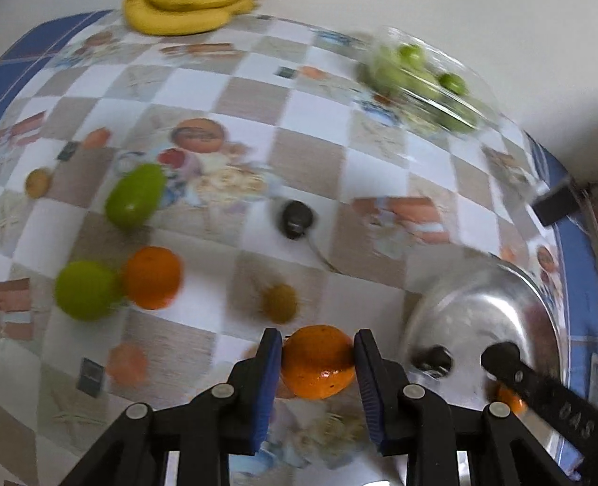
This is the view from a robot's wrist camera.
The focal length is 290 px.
estimated depth of the dark fruit at pixel x=435, y=359 - 7.4 inches
the dark plum at pixel x=294, y=219 camera distance - 8.0 inches
depth order the steel bowl at pixel x=488, y=291 vs the spot at pixel x=267, y=384 - farther - The steel bowl at pixel x=488, y=291
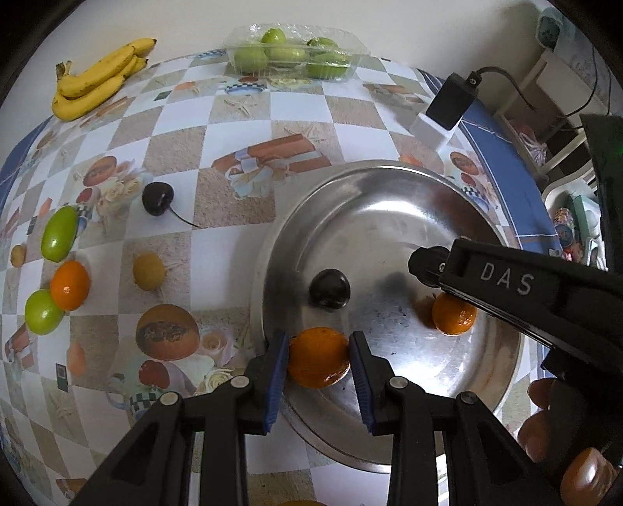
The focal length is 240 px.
estimated depth of the orange at pixel x=317, y=356 - 4.4 inches
the metal bowl at pixel x=390, y=186 camera distance - 7.3 inches
depth order the spot at pixel x=445, y=117 vs the spot at pixel x=208, y=322 - farther - The spot at pixel x=445, y=117
